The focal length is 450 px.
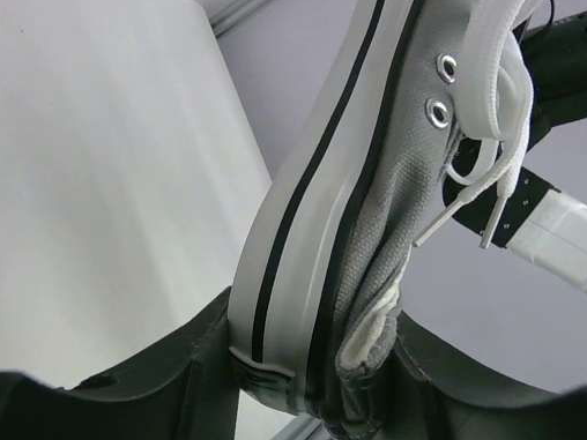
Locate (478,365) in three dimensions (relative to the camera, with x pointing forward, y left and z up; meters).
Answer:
(0.081, -0.034, -0.027)

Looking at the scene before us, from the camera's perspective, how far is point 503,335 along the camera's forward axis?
678 millimetres

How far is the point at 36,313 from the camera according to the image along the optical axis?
1.038 feet

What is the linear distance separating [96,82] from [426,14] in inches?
17.59

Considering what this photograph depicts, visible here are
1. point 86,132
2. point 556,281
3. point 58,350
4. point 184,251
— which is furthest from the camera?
point 556,281

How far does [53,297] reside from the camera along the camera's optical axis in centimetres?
33.3

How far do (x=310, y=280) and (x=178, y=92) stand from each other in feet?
1.902

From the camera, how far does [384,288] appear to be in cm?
11.0

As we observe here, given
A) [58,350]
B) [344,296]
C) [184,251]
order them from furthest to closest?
[184,251]
[58,350]
[344,296]

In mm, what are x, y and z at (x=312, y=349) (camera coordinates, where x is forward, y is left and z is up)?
(108, -5, -31)

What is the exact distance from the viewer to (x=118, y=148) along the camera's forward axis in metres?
0.470

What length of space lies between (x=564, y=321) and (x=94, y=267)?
635 millimetres

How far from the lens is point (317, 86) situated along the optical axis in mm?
817

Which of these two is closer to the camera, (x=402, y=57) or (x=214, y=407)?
(x=214, y=407)

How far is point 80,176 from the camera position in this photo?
409mm

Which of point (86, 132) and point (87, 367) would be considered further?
point (86, 132)

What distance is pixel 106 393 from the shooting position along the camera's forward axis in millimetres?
65

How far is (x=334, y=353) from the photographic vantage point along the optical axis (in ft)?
0.356

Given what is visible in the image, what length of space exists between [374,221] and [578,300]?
66.9 centimetres

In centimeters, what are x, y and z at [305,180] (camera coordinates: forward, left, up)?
(12.1, -0.3, 1.0)

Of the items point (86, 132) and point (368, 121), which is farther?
point (86, 132)

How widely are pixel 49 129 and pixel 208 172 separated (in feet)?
0.777

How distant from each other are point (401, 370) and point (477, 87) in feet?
0.270
